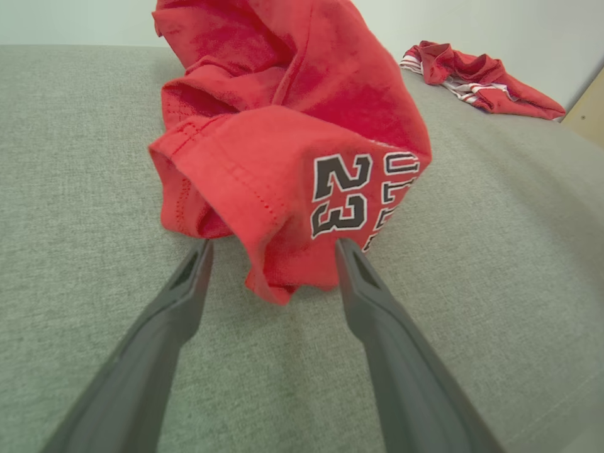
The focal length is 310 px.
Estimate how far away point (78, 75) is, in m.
0.23
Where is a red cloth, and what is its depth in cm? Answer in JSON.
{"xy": [326, 133], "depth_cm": 11.3}
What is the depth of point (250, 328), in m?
0.13
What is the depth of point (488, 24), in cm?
66.3
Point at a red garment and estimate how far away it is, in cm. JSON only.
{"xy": [474, 76], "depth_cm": 35.7}
